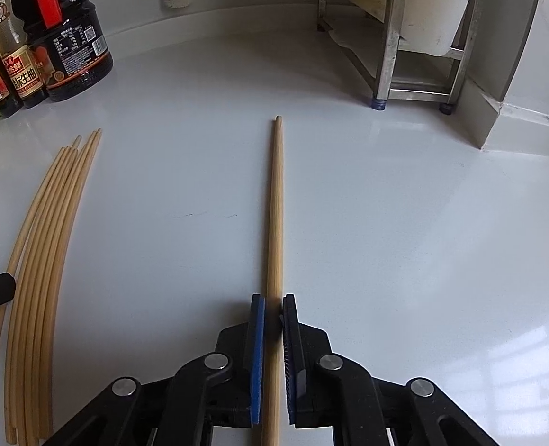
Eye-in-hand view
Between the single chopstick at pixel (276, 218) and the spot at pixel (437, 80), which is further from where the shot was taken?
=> The spot at pixel (437, 80) is farther.
